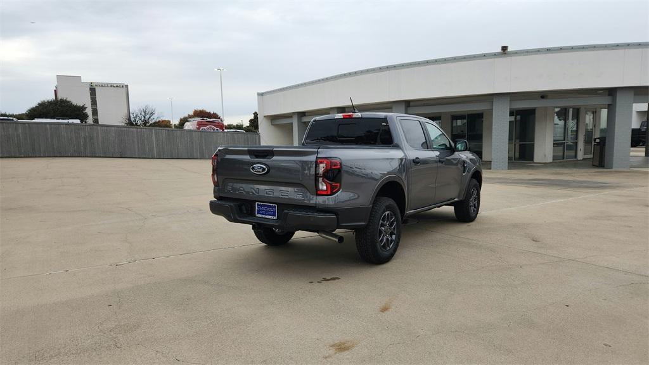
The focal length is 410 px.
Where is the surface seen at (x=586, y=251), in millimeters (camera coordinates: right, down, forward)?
(3498, 918, 5516)

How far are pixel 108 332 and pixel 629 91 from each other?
922 inches

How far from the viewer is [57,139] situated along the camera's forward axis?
22.9 metres

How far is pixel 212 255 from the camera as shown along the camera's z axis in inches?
222

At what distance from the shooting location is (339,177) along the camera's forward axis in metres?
4.31

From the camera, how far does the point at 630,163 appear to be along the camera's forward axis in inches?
863

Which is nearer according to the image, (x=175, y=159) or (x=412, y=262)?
(x=412, y=262)

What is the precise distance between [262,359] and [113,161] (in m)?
21.7

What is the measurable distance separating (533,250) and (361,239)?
2.54m

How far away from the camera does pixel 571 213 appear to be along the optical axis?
827 centimetres

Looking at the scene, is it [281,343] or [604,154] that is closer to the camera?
[281,343]

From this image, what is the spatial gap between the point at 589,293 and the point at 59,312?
503 centimetres

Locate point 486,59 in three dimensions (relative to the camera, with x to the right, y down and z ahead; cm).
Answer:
(813, -619, 2075)

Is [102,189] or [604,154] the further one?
[604,154]

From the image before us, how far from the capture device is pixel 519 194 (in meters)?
11.5

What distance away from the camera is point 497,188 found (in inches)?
519

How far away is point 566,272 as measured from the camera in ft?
15.3

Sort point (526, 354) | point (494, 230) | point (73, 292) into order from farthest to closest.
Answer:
point (494, 230) → point (73, 292) → point (526, 354)

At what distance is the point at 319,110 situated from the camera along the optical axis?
105 feet

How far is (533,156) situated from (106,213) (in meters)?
22.8

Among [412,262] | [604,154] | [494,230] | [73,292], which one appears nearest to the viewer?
[73,292]

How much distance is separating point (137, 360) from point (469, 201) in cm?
602

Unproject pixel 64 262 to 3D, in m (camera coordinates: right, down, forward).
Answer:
(-3.32, 1.02, 5.27)
